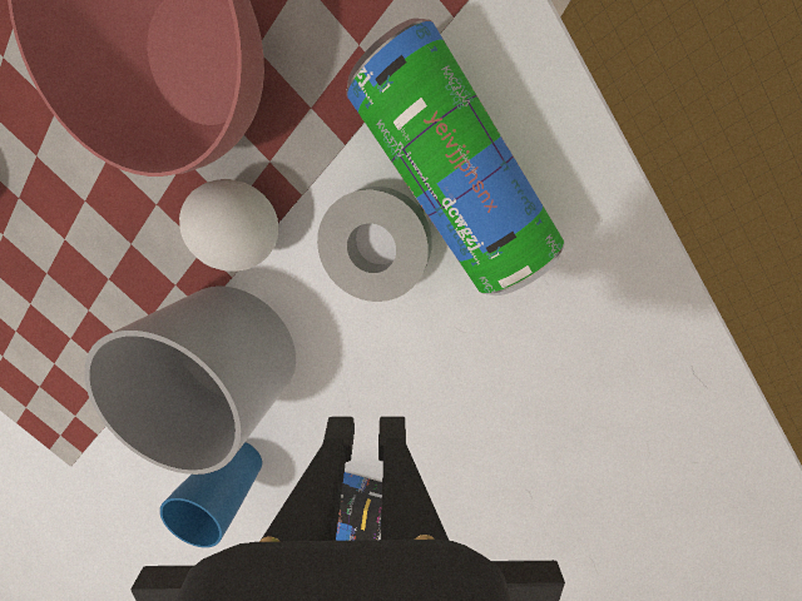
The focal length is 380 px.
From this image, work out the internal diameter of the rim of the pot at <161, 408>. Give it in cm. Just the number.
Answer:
10.2
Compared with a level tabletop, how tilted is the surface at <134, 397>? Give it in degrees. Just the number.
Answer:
89
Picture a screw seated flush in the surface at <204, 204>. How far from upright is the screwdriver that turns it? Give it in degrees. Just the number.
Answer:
38
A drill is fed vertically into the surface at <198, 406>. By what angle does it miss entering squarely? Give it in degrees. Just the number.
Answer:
88
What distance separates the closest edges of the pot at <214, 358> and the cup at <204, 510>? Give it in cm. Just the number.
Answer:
4.3
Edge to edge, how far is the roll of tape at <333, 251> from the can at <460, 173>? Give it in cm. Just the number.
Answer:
0.9
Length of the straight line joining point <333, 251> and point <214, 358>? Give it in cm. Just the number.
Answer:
9.6
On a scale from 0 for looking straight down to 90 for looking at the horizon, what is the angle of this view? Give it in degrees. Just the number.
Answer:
25
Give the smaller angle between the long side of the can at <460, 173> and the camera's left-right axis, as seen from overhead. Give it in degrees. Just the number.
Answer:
54
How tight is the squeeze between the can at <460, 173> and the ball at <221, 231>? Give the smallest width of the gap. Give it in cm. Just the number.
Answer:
7.9
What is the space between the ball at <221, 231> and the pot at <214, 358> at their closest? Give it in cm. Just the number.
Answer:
3.0
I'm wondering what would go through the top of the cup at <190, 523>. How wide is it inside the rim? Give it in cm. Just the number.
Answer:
5.0
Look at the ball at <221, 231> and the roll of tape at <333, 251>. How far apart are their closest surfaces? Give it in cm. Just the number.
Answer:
2.6
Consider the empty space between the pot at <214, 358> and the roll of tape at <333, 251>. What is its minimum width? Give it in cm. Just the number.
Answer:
6.6
